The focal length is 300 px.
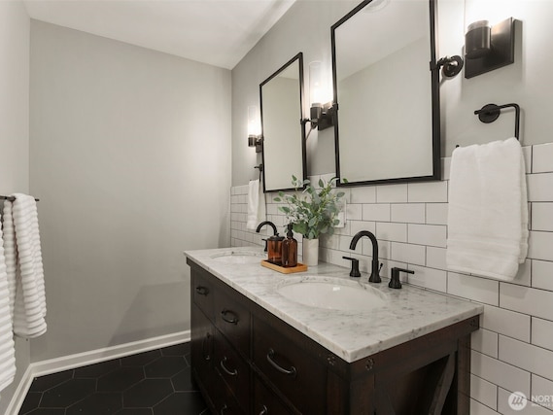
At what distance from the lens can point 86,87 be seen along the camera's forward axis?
2321 mm

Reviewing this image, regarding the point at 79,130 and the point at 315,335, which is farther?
the point at 79,130

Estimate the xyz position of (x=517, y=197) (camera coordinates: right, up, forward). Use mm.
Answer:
(683, 28, 828)

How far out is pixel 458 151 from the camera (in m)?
0.97

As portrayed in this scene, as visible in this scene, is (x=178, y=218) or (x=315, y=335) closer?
(x=315, y=335)

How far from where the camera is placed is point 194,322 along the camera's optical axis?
1937mm

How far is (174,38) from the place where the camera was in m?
2.37

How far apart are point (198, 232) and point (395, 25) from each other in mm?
2161

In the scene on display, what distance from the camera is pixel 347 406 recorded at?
71 centimetres

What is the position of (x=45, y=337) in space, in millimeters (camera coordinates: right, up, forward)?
(-1659, -936, 2218)

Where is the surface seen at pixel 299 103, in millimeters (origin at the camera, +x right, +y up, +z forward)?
(146, 641, 1847)

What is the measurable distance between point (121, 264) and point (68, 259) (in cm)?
36

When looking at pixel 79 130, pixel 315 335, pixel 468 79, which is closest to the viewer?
pixel 315 335

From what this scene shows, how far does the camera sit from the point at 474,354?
0.98 metres

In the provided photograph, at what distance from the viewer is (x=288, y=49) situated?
2.00 meters

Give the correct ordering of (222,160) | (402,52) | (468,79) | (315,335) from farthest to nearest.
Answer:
(222,160) → (402,52) → (468,79) → (315,335)

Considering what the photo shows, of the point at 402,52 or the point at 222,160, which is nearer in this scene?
the point at 402,52

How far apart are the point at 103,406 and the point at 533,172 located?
2406 mm

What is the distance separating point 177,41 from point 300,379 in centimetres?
253

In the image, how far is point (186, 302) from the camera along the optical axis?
2.71m

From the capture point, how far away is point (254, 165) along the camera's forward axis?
2.47 meters

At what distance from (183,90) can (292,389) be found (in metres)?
2.51

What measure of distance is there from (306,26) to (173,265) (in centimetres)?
210
